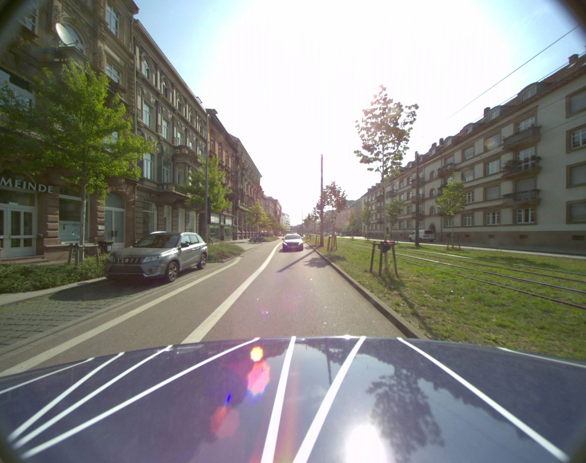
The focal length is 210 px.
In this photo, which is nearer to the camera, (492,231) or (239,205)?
(492,231)

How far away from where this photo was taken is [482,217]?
2690 cm

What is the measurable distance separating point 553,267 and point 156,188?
24.8 metres

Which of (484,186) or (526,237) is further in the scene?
(484,186)

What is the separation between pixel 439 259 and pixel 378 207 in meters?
50.9

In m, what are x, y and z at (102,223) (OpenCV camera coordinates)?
(-11.34, -0.61, 12.15)

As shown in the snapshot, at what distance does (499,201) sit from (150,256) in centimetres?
3456

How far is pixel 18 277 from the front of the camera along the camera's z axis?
5531mm

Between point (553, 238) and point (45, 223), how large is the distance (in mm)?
37104

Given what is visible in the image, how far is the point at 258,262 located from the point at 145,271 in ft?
21.8

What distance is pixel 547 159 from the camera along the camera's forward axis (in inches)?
781

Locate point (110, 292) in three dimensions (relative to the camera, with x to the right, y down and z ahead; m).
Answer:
(-5.29, 1.68, 5.92)

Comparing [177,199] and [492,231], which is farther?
[492,231]

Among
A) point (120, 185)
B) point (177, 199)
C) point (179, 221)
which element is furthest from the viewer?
point (179, 221)

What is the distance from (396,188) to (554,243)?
3392cm

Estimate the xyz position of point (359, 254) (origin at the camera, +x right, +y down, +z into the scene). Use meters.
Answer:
(4.75, 1.53, 14.91)

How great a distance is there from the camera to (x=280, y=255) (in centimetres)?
1534

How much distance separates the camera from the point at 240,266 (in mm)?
10804

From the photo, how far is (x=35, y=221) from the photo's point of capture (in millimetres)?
9387

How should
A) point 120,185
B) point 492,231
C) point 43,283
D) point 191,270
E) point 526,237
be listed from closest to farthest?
1. point 43,283
2. point 191,270
3. point 120,185
4. point 526,237
5. point 492,231

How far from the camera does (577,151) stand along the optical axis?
17.7 meters

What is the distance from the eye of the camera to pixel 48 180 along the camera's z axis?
30.9 feet

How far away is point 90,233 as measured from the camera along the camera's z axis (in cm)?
1175
